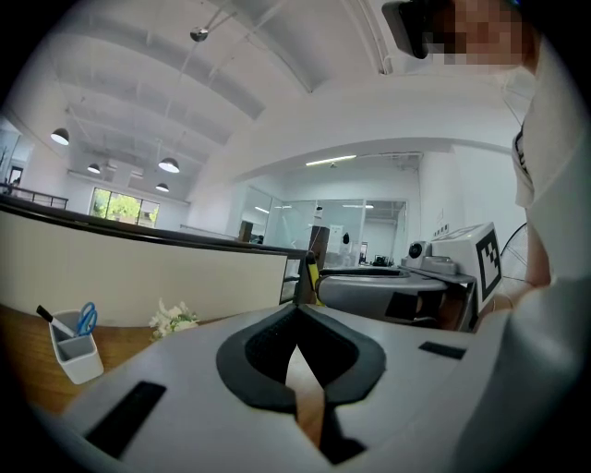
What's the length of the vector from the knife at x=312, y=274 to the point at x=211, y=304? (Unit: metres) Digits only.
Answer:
0.530
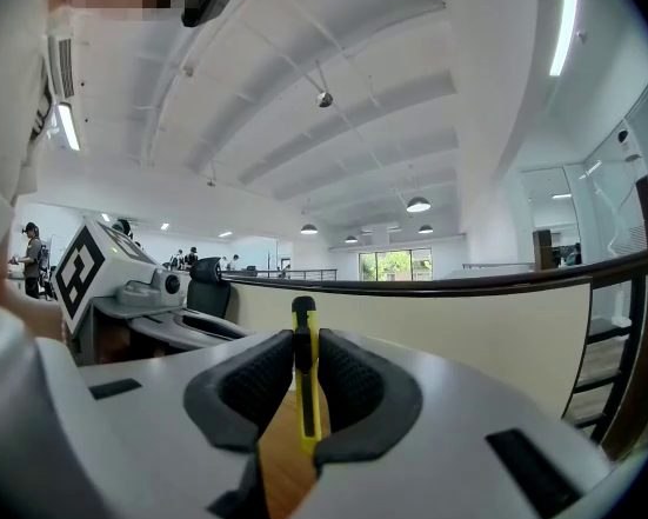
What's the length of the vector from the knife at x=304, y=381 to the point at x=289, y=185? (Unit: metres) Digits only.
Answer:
5.337
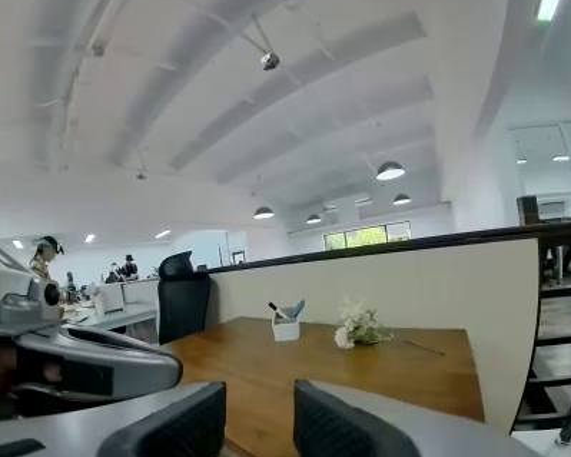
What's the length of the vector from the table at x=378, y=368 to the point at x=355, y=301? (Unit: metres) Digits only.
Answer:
0.352
